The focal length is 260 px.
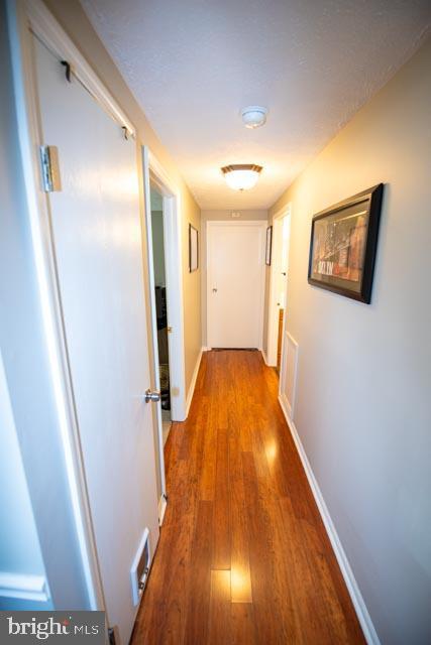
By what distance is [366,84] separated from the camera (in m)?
1.04

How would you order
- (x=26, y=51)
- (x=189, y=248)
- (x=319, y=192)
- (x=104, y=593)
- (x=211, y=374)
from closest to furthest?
(x=26, y=51), (x=104, y=593), (x=319, y=192), (x=189, y=248), (x=211, y=374)

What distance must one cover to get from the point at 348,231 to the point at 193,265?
2.00 m

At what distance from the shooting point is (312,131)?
143cm

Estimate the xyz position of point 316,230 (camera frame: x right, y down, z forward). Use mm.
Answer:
(678, -620, 1757)

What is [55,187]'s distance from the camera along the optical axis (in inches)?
21.9

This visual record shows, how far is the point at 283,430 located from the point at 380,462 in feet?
4.63

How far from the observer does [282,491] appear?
5.78ft

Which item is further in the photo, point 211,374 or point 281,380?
point 211,374

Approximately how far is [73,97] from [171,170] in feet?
4.25

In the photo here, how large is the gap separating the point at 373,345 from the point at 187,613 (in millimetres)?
1425

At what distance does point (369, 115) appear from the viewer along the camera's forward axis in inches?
44.8

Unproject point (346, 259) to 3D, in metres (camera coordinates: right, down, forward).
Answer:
(0.67, -0.32, 1.33)

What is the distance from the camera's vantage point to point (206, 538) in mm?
1458

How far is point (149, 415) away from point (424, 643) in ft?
3.98

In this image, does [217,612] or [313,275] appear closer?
[217,612]

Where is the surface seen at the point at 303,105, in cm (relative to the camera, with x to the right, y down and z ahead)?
(40, -98, 118)

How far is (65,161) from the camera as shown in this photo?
60 cm

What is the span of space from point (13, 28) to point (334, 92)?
115cm

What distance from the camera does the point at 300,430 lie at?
211 cm

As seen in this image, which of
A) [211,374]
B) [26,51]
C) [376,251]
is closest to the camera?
[26,51]

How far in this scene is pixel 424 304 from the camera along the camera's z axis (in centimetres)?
82

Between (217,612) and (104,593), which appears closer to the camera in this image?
(104,593)
